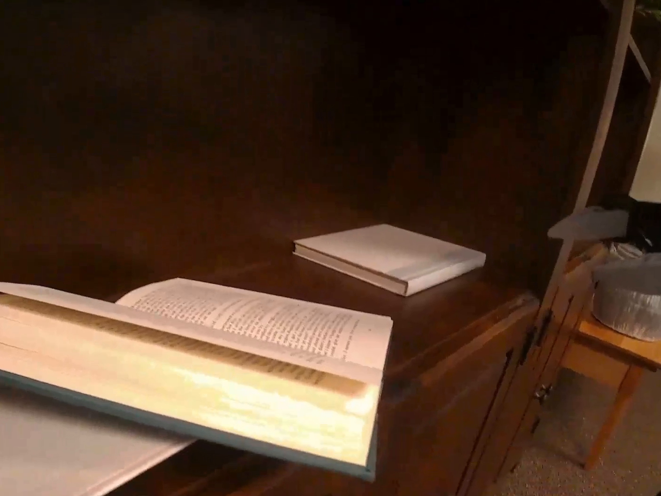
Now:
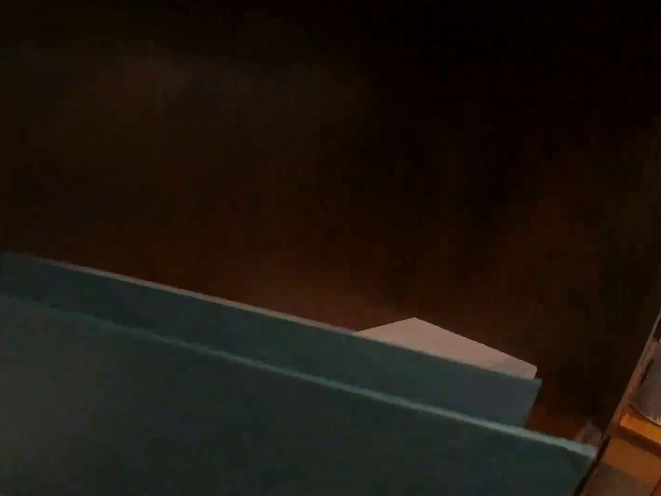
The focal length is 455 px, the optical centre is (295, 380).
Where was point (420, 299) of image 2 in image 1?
[390, 210]
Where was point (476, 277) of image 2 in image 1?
[435, 187]
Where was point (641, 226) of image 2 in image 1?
[560, 131]
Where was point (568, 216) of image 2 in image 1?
[504, 129]
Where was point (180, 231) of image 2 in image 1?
[198, 143]
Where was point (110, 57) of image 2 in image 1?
[148, 14]
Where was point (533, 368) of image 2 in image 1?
[483, 256]
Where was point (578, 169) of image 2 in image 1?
[510, 89]
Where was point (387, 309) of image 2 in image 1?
[362, 218]
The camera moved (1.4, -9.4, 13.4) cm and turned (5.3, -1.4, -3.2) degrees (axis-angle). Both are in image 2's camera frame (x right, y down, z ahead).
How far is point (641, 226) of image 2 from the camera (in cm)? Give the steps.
Match in image 1: (560, 131)
Lens distortion: too large to triangulate
Depth ≈ 44.2 cm
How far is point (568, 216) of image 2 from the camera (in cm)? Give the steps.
Match in image 1: (504, 129)
Lens distortion: too large to triangulate
Depth ≈ 50.6 cm
